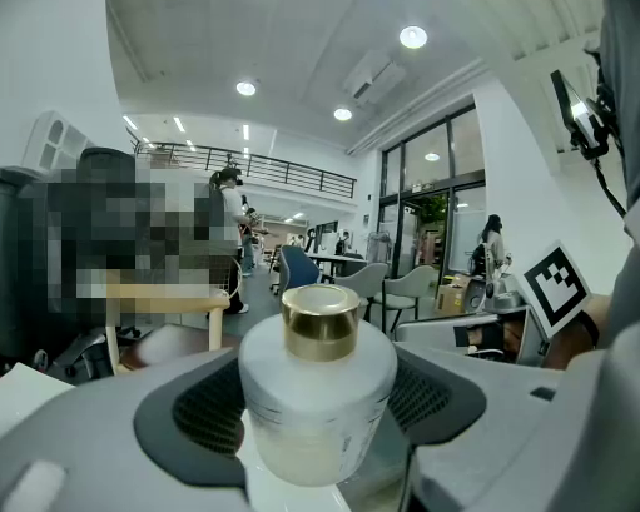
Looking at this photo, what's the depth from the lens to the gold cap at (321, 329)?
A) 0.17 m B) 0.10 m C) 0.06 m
C
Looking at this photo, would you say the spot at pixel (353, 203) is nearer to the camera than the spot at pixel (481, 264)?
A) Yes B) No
B
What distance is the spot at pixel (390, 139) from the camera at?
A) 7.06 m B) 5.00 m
B
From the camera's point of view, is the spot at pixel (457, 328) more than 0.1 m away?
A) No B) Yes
B
